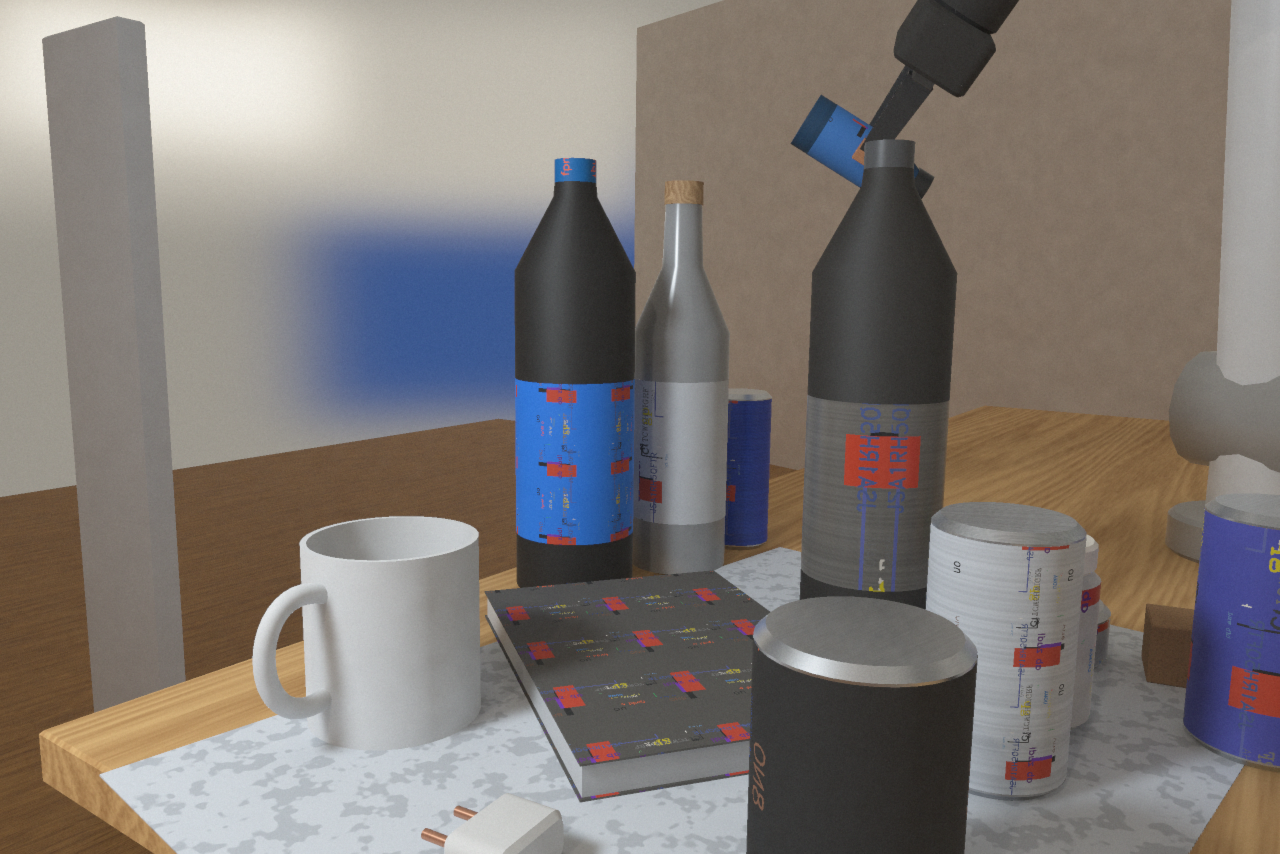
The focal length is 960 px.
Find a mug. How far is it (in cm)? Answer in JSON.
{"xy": [381, 633], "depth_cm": 45.5}
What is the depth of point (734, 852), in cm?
38.4
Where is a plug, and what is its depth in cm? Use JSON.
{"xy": [503, 829], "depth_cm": 36.1}
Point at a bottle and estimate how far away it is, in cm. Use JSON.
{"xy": [574, 391], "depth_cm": 66.7}
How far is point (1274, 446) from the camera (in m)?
0.76
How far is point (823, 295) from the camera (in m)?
0.59
